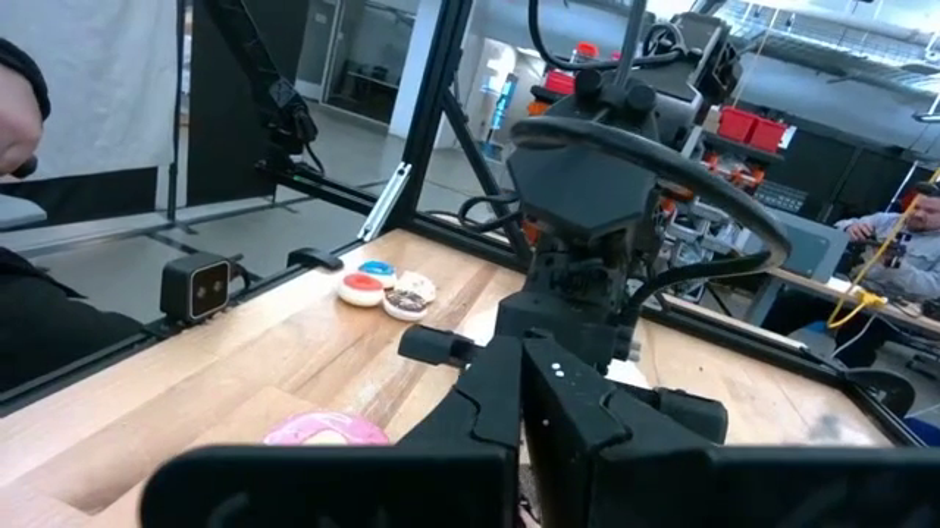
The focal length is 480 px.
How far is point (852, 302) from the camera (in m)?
1.96
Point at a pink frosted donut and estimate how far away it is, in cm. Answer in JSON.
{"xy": [317, 427], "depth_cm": 29.0}
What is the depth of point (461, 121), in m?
0.73
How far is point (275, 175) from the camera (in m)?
0.85
